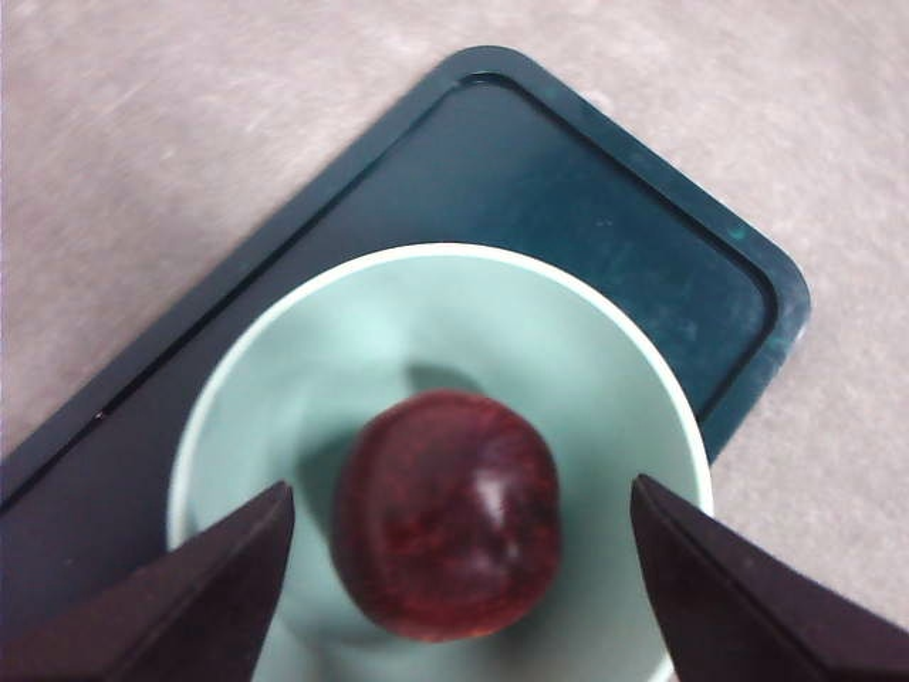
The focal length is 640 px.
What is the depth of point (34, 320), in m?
0.211
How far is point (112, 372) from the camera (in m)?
0.203
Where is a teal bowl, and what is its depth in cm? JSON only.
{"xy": [306, 357], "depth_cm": 17.5}
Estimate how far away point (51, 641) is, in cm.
7.3
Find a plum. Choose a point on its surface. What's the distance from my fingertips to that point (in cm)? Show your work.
Where the fingertips would meet: at (470, 496), depth ≈ 12.3 cm
Plum: at (448, 515), depth ≈ 15.1 cm
Ahead = object depth - fingertip depth = 15.1 - 12.3 = 2.8 cm
Right of the fingertips ≈ -0.5 cm
Down from the fingertips ≈ 1.1 cm
Total distance = sqrt(ahead^2 + right^2 + down^2) = sqrt(2.8^2 + (-0.5)^2 + 1.1^2) = 3.0 cm
